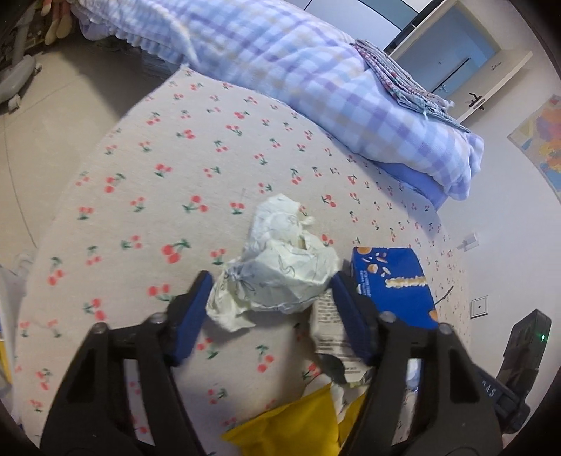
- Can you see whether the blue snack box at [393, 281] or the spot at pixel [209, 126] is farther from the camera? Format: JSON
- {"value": "spot at pixel [209, 126]"}
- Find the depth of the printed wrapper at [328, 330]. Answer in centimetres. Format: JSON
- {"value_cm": 12.8}
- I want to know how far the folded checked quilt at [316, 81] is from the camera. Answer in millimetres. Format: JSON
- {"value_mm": 246}
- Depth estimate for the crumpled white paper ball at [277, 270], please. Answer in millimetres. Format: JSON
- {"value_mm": 101}
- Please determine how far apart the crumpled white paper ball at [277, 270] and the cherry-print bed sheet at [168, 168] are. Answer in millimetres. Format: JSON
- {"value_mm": 116}
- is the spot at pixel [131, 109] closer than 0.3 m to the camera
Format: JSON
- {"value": true}
